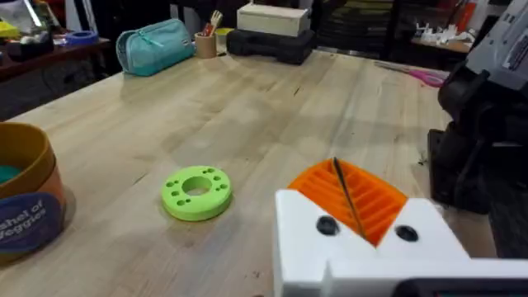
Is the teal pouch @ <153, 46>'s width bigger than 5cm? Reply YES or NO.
YES

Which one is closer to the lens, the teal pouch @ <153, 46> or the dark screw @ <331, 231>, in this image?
Comparing how far the teal pouch @ <153, 46> and the dark screw @ <331, 231> are from the camera, the nearer is the dark screw.

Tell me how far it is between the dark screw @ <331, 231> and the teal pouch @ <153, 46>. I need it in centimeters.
The 3D distance between the dark screw @ <331, 231> and the teal pouch @ <153, 46> comes to 73.5cm.

